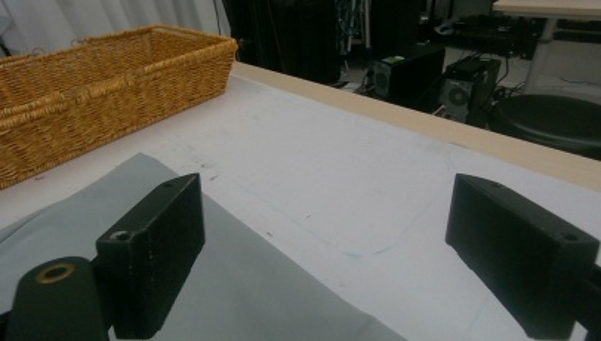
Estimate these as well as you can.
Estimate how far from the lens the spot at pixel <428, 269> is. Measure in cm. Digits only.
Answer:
24.0
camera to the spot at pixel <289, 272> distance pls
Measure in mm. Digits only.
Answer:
247
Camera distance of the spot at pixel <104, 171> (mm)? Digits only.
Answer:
388
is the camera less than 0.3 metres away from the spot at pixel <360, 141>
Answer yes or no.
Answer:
No
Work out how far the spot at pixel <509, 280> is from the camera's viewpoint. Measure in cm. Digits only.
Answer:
7.8
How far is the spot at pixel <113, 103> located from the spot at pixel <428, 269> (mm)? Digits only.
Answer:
415
